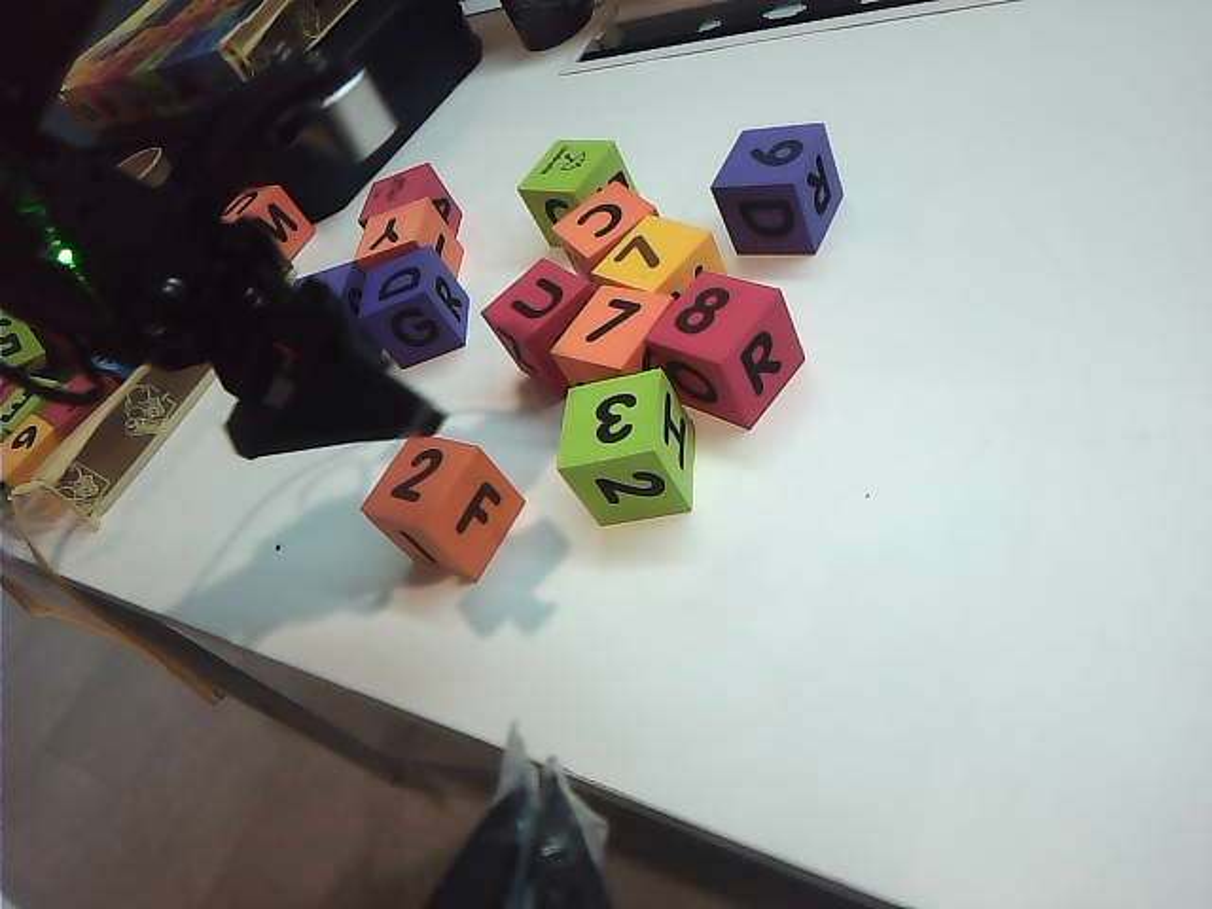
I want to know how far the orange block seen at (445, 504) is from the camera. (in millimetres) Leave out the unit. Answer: 413
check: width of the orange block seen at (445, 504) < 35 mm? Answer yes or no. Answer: No.
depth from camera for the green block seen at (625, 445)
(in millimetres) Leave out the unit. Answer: 385
